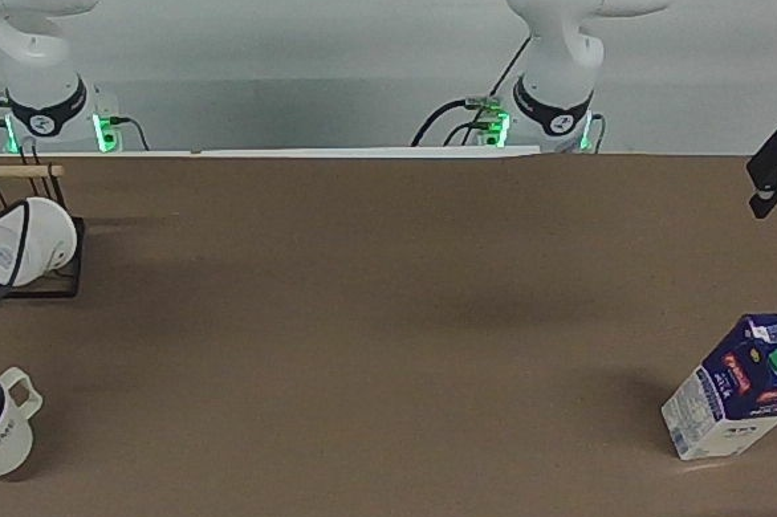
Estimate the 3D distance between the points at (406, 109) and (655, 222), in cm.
92.8
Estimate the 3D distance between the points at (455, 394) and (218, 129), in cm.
121.5
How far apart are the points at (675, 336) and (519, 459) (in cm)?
28.8
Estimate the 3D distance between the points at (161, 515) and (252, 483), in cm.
10.8
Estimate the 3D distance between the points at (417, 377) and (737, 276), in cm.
48.5
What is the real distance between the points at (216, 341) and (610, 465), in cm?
50.1
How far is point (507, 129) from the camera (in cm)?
137.5
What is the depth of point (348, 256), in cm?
113.5
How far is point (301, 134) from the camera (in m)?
2.04
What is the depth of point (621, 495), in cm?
93.1
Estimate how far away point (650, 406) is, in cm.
99.5
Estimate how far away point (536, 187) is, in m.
1.21
